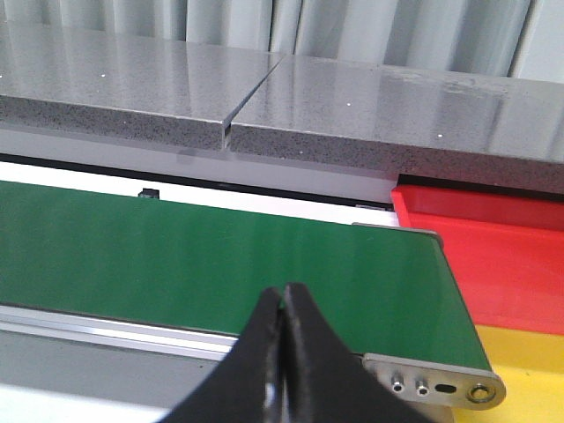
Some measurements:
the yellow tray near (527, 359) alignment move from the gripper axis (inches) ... right by 7.4, down by 6.4
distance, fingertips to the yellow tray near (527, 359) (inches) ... 12.0
